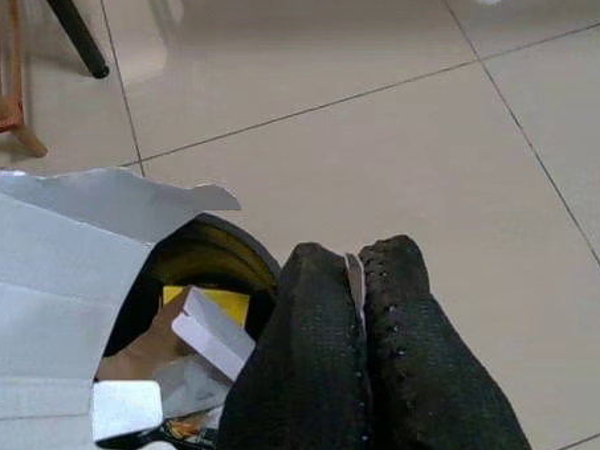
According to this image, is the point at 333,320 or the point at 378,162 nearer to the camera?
the point at 333,320

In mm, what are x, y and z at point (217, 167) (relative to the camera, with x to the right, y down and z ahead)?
(-122, -85, 794)

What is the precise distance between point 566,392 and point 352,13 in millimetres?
645

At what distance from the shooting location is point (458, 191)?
2.457ft

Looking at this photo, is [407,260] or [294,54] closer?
[407,260]

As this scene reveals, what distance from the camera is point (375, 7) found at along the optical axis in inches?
34.53

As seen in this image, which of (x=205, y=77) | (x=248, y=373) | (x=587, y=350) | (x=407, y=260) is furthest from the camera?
(x=205, y=77)

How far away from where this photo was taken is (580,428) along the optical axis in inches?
24.37

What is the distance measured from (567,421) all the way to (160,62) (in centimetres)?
77.7

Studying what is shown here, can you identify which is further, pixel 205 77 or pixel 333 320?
pixel 205 77

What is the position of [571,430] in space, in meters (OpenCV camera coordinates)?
(0.320, 0.243, 0.619)

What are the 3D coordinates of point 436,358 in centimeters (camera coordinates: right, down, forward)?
(1.6, 1.5, 6.2)

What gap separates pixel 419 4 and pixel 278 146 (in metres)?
0.34

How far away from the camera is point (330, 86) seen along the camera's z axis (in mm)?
832

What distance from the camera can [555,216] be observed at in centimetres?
72.4

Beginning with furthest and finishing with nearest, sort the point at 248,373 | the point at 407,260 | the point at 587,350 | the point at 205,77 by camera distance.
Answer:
the point at 205,77 → the point at 587,350 → the point at 407,260 → the point at 248,373

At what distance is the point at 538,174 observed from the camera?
750 millimetres

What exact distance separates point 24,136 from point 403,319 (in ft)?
2.66

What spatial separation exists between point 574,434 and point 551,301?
0.528ft

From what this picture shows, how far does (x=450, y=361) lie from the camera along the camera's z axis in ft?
0.20

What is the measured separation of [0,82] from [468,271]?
75.7cm

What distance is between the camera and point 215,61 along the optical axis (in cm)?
86.3

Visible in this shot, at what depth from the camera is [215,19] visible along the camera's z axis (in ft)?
2.93
